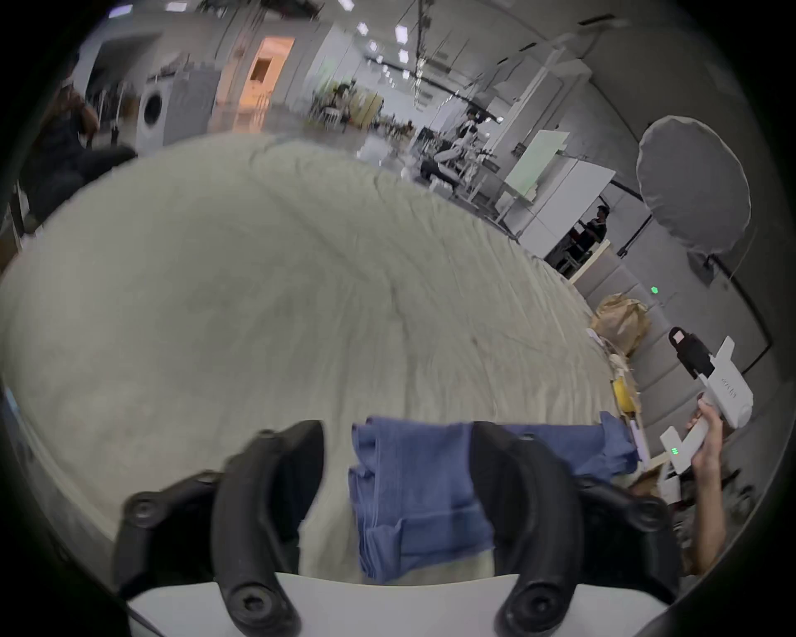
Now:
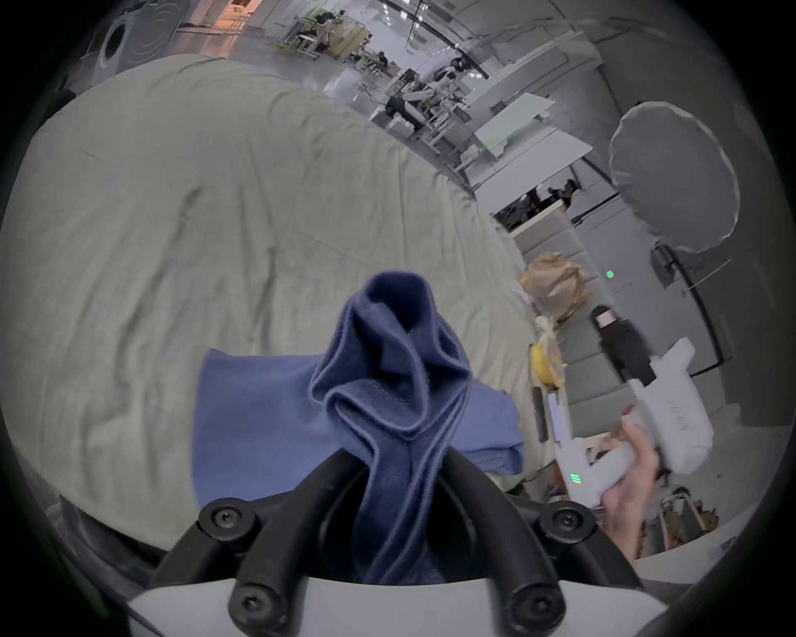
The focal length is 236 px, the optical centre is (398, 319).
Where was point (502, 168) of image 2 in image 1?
[538, 211]
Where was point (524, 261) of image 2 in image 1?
[589, 306]
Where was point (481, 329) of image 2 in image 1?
[584, 376]
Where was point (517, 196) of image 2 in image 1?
[560, 238]
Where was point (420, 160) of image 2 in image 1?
[493, 231]
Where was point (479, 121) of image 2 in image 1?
[506, 168]
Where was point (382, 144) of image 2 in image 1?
[467, 222]
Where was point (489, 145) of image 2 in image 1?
[521, 191]
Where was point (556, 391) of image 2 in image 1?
[635, 417]
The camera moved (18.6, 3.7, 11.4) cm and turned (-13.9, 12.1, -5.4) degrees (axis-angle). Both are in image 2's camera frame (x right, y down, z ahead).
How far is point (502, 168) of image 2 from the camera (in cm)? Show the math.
Match in image 1: (538, 211)
Lens distortion: too large to triangulate
Depth by eye ~ 282.6 cm
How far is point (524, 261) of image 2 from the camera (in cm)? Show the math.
Match in image 1: (589, 306)
Lens distortion: too large to triangulate
Depth by eye ~ 114.0 cm
